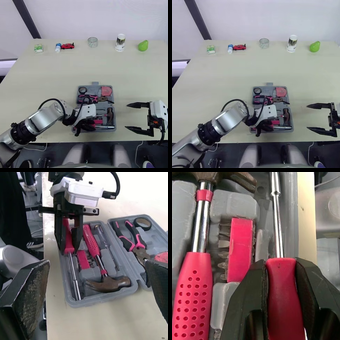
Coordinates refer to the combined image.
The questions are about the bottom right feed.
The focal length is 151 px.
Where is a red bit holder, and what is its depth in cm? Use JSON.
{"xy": [241, 248], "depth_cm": 10.9}
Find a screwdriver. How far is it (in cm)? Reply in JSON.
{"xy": [275, 213], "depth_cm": 11.7}
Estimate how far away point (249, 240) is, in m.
0.11
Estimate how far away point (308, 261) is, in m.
0.09
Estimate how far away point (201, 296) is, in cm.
9.8
